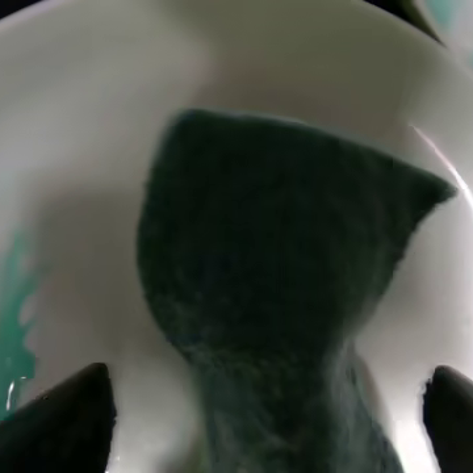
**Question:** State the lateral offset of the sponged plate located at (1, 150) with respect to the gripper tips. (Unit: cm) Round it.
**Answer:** left by 5 cm

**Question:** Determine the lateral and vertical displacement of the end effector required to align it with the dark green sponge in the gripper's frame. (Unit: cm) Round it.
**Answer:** left by 0 cm, up by 3 cm

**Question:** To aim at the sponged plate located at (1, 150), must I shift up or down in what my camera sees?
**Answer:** up

